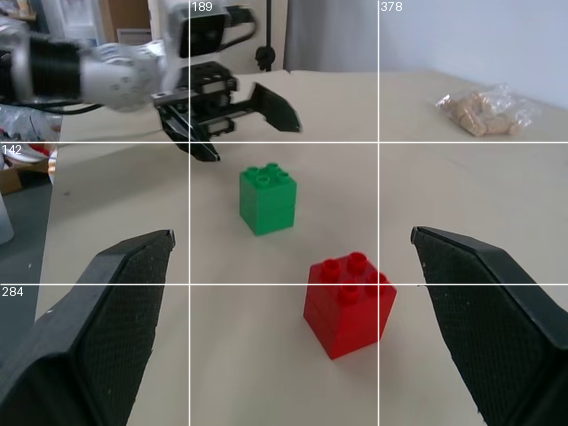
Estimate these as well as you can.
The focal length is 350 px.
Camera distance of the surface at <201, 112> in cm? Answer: about 31.7 centimeters
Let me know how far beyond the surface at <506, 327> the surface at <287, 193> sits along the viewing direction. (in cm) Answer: about 18.9 centimeters
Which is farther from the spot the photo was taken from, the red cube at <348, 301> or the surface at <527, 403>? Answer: the red cube at <348, 301>
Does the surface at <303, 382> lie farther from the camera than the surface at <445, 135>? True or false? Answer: false
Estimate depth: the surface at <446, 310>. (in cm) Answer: about 8.5 centimeters
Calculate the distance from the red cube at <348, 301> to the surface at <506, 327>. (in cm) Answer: about 9.7 centimeters
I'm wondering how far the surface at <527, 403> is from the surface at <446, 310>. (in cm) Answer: about 2.6 centimeters
